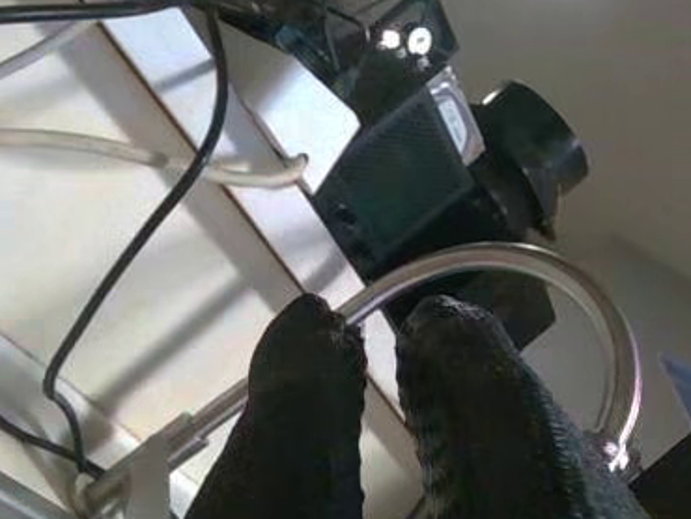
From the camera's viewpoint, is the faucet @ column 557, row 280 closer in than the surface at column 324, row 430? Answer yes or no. no
